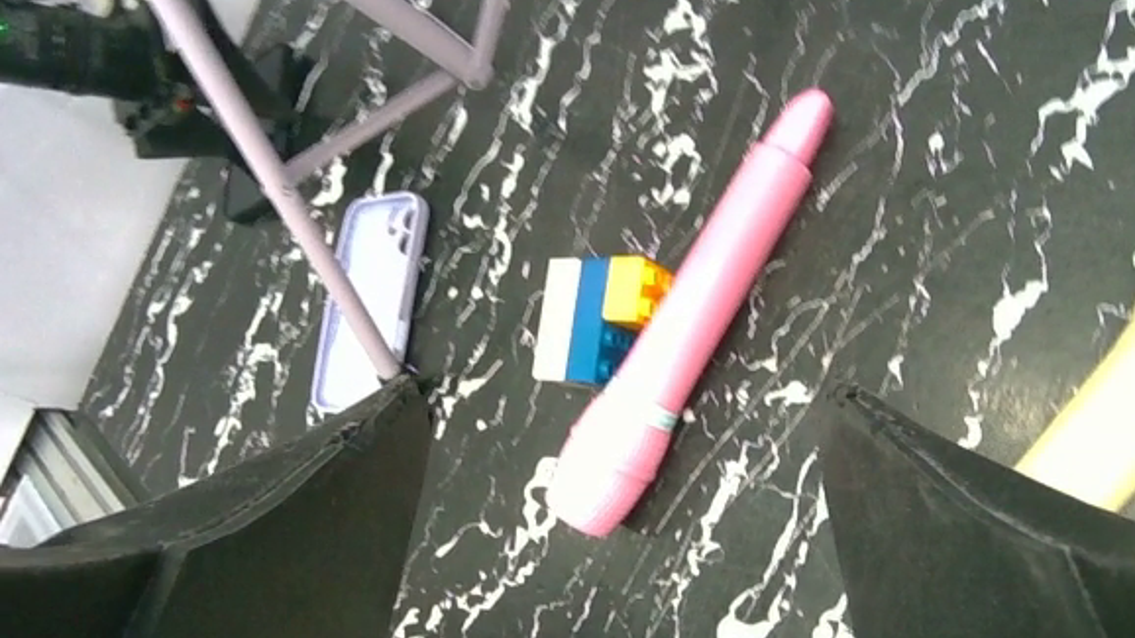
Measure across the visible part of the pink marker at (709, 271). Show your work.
Physical size ≈ 23.0 cm
Opposite edges: (574, 527), (804, 93)
Apparent size = √((804 − 574)² + (527 − 93)²) = 491 px
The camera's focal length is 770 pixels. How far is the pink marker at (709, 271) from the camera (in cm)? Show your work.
Distance from the camera = focal length × physical size / apparent size = 770 × 23.0 / 491 = 36.1 cm
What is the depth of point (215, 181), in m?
0.687
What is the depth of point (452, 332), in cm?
48.2
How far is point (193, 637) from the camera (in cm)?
6.7
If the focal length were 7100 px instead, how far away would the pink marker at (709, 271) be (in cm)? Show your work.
Distance from the camera = focal length × physical size / apparent size = 7100 × 23.0 / 491 = 332.6 cm
